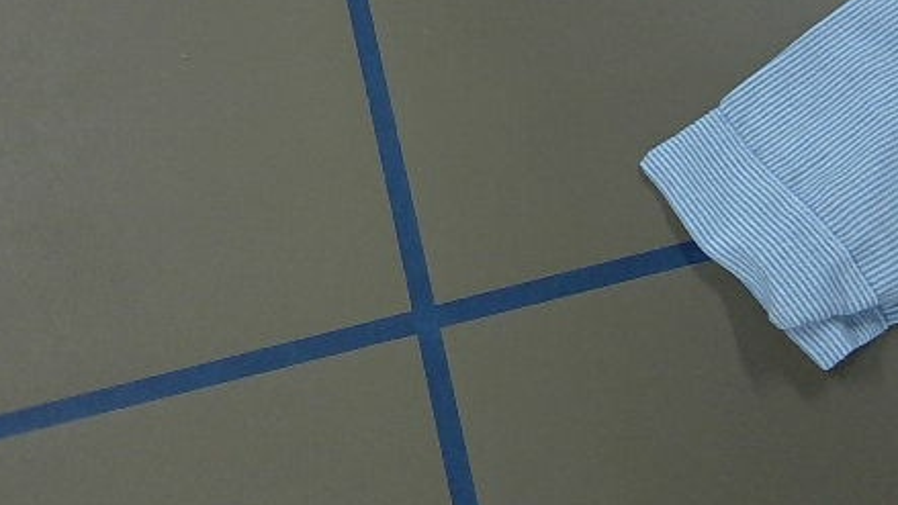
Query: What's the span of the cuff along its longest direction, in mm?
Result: About 113 mm.
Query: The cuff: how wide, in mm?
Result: About 41 mm.
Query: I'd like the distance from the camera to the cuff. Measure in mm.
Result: About 394 mm.
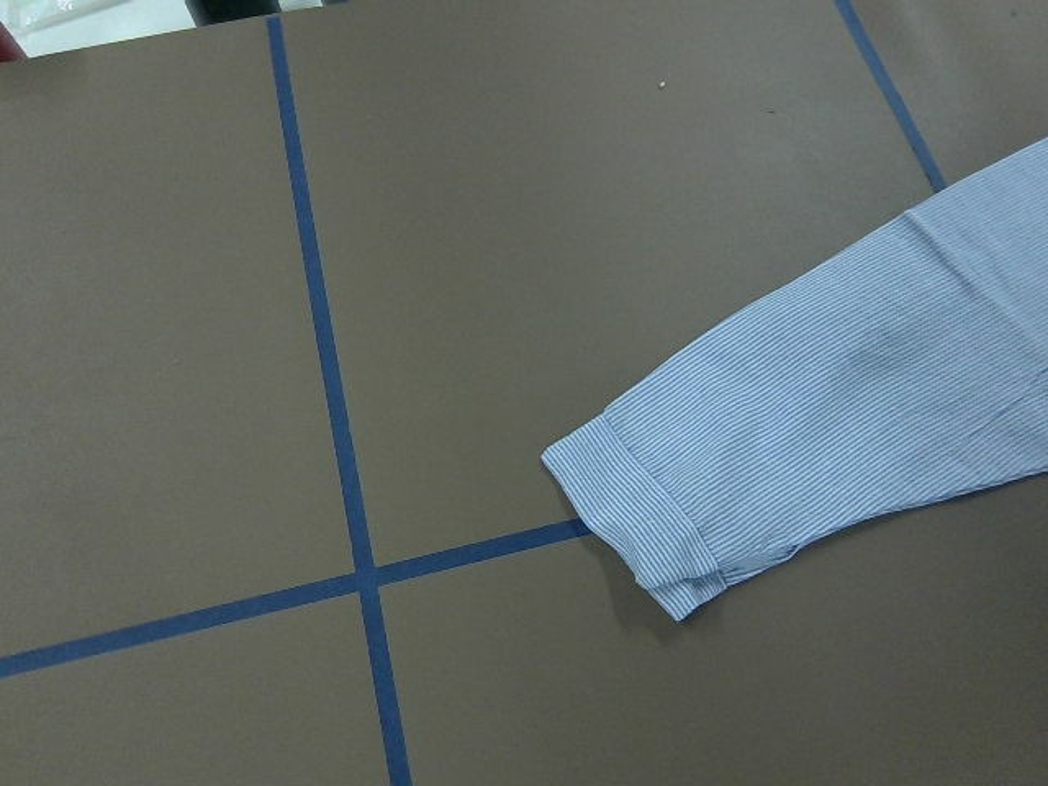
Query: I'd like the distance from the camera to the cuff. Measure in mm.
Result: About 412 mm.
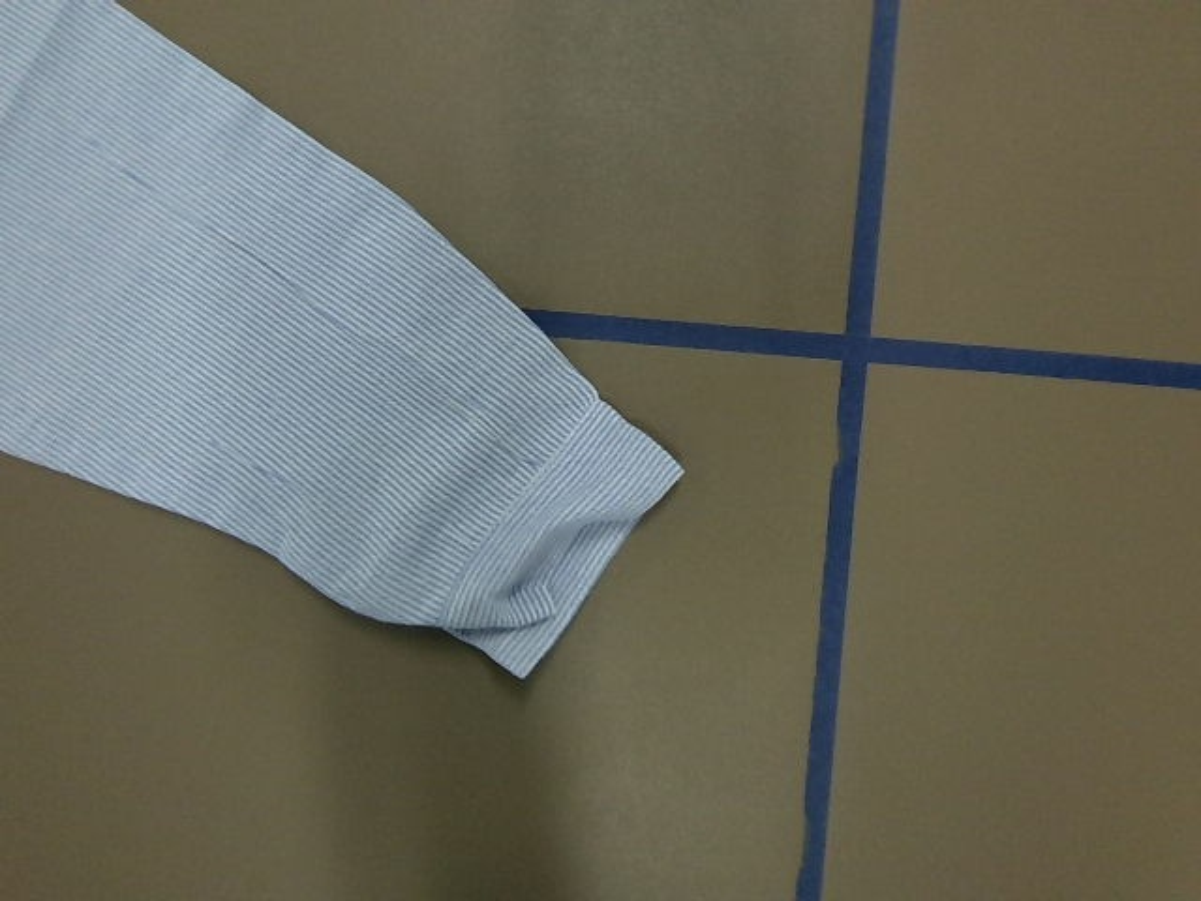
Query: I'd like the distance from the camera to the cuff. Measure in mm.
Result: About 332 mm.
